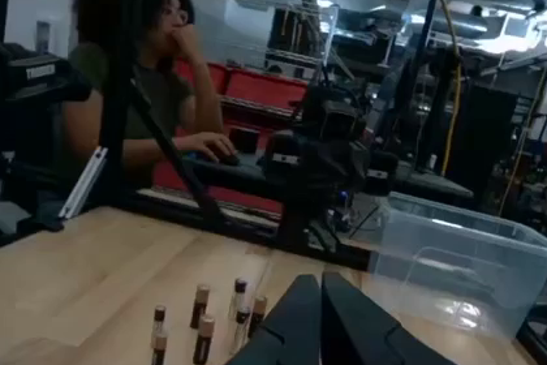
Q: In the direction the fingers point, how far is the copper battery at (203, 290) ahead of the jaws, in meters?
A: ~0.307 m
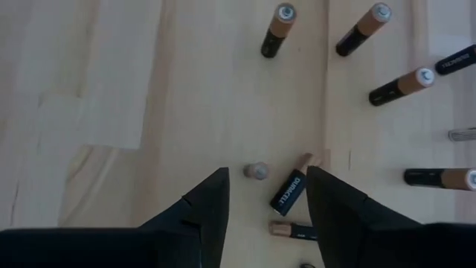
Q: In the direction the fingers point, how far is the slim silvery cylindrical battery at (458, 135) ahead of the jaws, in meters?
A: ~0.087 m
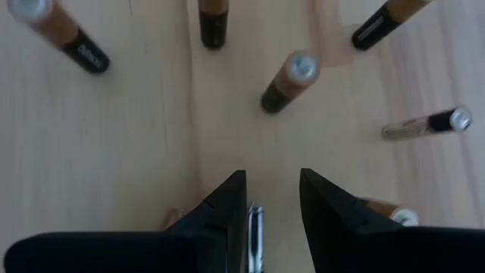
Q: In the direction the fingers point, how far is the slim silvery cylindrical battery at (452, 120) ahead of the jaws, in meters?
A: ~0.007 m
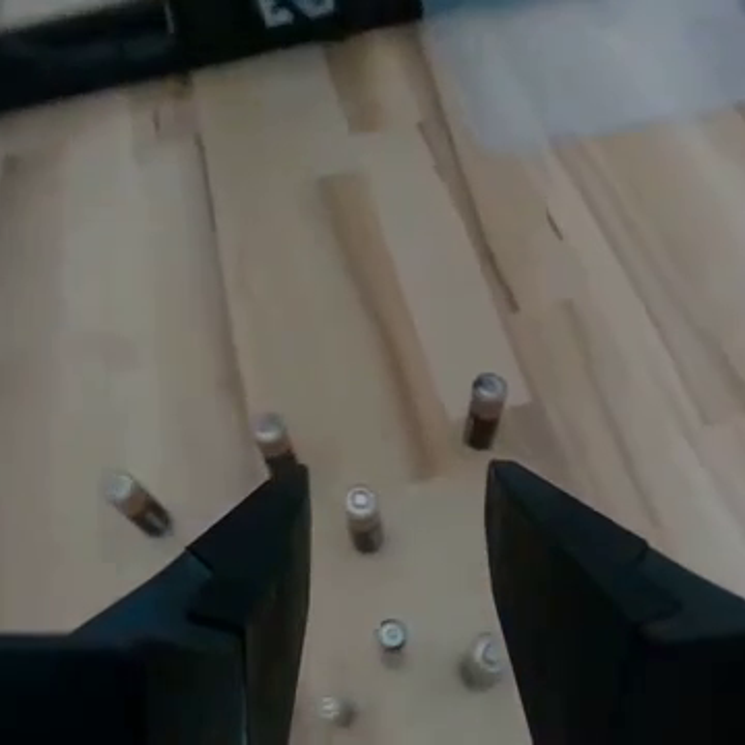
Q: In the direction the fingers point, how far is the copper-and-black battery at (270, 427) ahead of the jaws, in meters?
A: ~0.153 m
